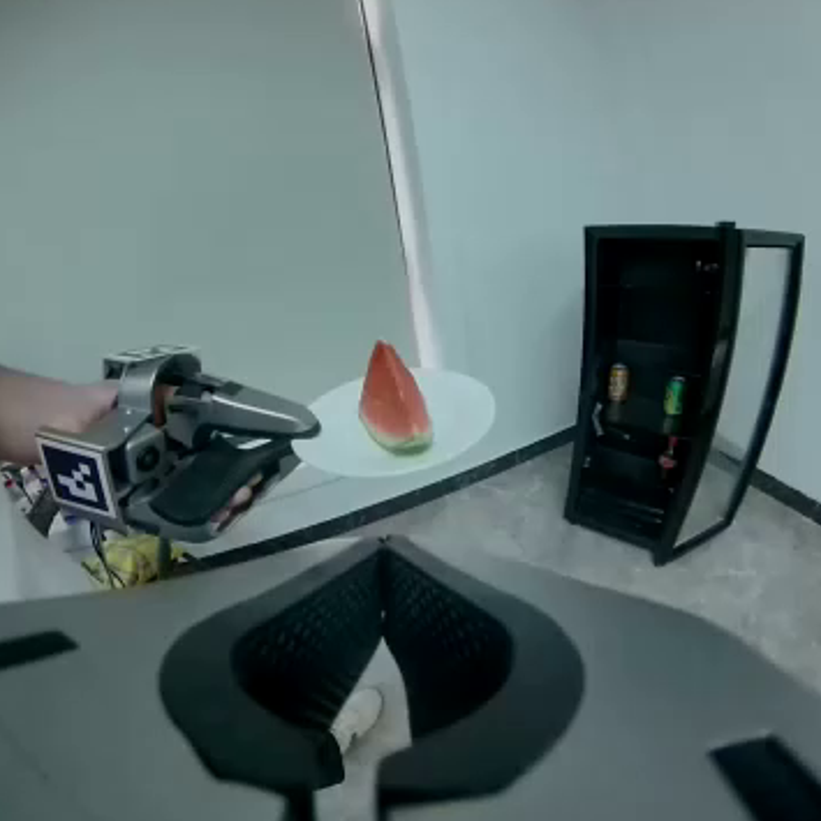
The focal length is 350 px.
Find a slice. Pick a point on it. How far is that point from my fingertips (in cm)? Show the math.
Where the fingertips would meet: at (374, 537), depth ≈ 10.7 cm
Slice: at (389, 398), depth ≈ 21.6 cm
Ahead = object depth - fingertip depth = 21.6 - 10.7 = 10.9 cm
Right of the fingertips ≈ 0.3 cm
Down from the fingertips ≈ -3.7 cm
Straight-line distance = √(ahead² + right² + down²) = √(10.9² + 0.3² + (-3.7)²) = 11.5 cm
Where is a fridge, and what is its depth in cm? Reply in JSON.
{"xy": [660, 385], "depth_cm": 102.4}
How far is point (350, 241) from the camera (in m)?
1.170
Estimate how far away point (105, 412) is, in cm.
19.2
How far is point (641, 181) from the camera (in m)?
1.244
